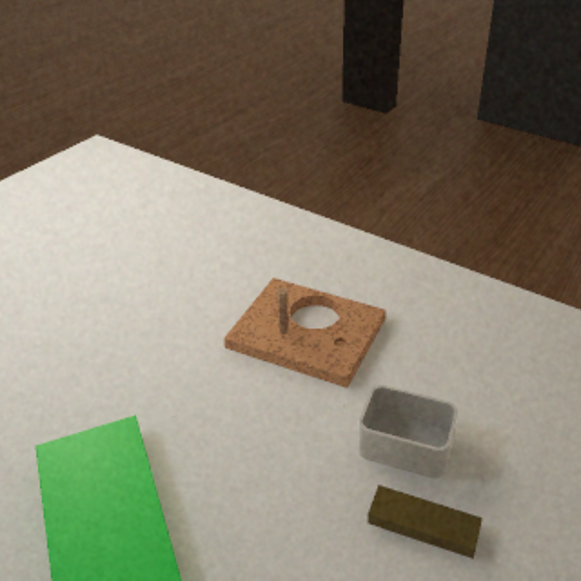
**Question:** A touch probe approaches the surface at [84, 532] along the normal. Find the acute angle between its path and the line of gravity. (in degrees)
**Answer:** 0

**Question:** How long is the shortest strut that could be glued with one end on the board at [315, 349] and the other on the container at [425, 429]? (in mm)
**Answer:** 34

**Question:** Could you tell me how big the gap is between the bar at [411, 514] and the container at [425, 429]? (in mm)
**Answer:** 26

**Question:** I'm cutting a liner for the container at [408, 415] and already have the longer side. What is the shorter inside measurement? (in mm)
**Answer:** 43

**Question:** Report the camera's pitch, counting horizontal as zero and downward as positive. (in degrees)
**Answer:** 39

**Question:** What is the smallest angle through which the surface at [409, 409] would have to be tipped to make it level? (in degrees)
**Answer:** 89

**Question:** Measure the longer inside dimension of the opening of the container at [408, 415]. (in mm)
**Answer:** 63

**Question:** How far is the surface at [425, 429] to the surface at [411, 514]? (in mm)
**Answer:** 83

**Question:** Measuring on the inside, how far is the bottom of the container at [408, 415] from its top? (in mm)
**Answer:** 29

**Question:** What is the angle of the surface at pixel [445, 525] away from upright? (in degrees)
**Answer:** 90

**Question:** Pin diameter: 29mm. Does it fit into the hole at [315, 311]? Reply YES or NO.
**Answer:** YES.

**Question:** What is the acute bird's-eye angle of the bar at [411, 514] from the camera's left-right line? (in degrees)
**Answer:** 23

